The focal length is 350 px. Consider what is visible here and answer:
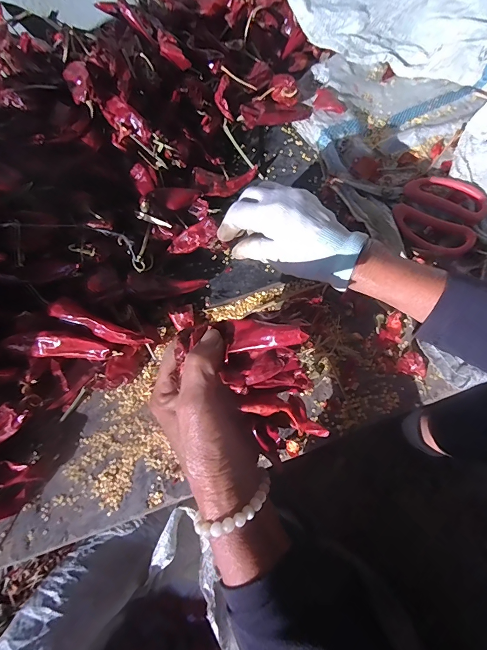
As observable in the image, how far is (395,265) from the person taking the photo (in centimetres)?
30.7

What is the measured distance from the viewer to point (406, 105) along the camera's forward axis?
514 mm

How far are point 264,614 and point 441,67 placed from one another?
2.254 feet

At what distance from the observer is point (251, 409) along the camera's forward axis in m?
0.247

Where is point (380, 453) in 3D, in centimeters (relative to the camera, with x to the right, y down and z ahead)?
(29.3, 27.5, 75.1)

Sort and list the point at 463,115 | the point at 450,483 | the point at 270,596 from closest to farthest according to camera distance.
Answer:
1. the point at 270,596
2. the point at 463,115
3. the point at 450,483

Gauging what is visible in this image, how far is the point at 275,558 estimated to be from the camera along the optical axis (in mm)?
238

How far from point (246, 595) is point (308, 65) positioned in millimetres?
660

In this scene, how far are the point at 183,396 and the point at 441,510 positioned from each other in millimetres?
714

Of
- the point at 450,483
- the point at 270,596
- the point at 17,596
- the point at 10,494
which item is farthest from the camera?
the point at 450,483

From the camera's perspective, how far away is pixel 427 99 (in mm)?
514

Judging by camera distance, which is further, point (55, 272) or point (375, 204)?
point (375, 204)

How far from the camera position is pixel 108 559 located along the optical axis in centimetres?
47.2

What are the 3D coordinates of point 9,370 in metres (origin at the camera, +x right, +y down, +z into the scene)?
(-0.238, 0.046, 0.358)

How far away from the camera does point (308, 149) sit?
495mm

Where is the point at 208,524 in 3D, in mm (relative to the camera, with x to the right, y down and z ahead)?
(-23, 130, 229)

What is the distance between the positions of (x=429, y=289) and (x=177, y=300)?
26.1 cm

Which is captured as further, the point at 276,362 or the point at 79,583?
the point at 79,583

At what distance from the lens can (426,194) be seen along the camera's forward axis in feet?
1.433

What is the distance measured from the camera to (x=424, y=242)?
1.363 ft

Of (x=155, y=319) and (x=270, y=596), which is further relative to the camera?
(x=155, y=319)

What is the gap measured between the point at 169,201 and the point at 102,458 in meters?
0.297

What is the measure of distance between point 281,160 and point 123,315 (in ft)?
1.006
